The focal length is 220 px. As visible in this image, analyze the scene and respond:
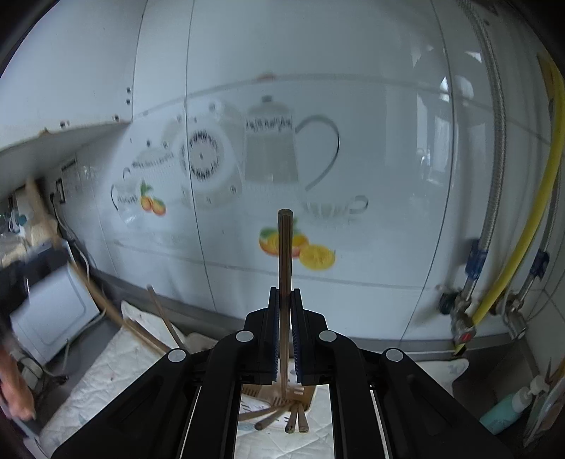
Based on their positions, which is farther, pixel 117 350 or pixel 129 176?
pixel 117 350

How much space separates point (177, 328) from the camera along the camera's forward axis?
15.14 inches

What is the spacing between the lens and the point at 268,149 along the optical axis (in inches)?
9.15

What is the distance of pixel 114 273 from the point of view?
1.502 ft

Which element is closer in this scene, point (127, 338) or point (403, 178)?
point (403, 178)

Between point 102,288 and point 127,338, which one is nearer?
point 127,338

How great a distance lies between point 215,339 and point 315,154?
14.27 inches

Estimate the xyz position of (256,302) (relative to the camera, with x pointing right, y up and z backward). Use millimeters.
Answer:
(-40, -99, -336)

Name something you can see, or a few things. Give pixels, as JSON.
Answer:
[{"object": "teal bottle", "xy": [504, 411]}, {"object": "quilted mat", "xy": [102, 371]}, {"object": "holder", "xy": [278, 397]}, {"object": "yellow hose", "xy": [519, 247]}, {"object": "white microwave", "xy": [52, 310]}]

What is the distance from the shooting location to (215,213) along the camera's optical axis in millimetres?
287

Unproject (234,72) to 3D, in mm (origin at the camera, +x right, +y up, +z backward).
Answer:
(-56, 200, -199)

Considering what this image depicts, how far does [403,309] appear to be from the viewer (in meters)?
0.270

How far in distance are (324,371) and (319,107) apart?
23.0 centimetres

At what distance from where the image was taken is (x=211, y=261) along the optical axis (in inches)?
12.81

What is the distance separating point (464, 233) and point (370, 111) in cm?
18.7

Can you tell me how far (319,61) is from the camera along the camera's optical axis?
173 mm

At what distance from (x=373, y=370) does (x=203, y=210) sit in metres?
0.282

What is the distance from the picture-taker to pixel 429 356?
263 mm
